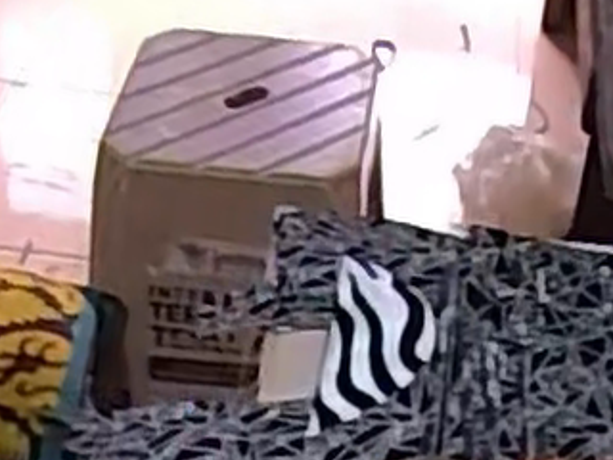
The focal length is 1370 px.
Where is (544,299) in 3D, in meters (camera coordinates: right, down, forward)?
(0.125, 0.037, 0.710)

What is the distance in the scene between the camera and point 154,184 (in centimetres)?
143.6

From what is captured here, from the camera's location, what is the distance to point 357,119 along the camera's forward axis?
4.974 ft

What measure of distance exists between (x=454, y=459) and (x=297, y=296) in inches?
5.29

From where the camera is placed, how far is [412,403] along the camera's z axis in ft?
2.093

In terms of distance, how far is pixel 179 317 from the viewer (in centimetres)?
152.0

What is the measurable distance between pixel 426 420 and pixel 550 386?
0.076 meters

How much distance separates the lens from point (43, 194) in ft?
6.859

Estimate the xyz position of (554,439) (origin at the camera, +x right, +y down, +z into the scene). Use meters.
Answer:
(0.118, 0.100, 0.646)

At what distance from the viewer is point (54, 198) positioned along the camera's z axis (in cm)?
208.1

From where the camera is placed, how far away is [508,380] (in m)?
0.668

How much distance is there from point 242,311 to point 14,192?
1438 millimetres

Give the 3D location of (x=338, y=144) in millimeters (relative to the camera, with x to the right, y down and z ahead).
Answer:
(35, -92, 1475)

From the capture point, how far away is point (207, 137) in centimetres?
148.1

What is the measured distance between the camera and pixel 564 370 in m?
0.675
